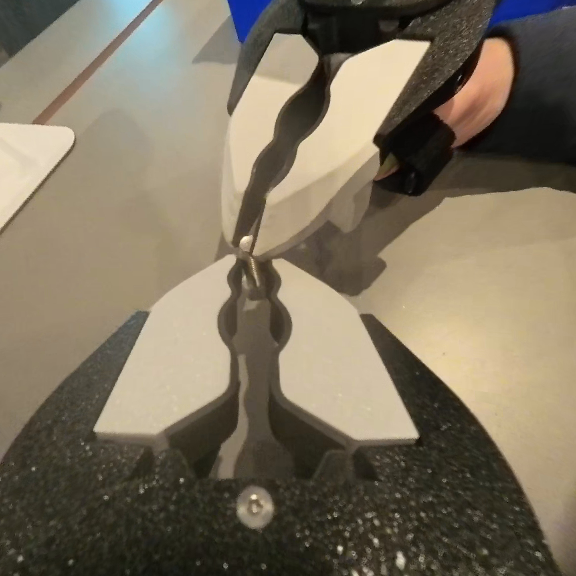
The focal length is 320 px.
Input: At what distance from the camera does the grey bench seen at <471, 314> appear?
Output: 0.175 meters
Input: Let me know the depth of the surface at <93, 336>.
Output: 0.185 meters
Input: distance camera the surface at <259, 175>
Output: 0.125 meters
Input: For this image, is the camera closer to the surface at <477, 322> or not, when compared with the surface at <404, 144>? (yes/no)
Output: no
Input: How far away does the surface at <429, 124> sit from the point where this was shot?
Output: 0.125 meters
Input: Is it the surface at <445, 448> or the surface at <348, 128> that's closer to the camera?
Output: the surface at <445, 448>
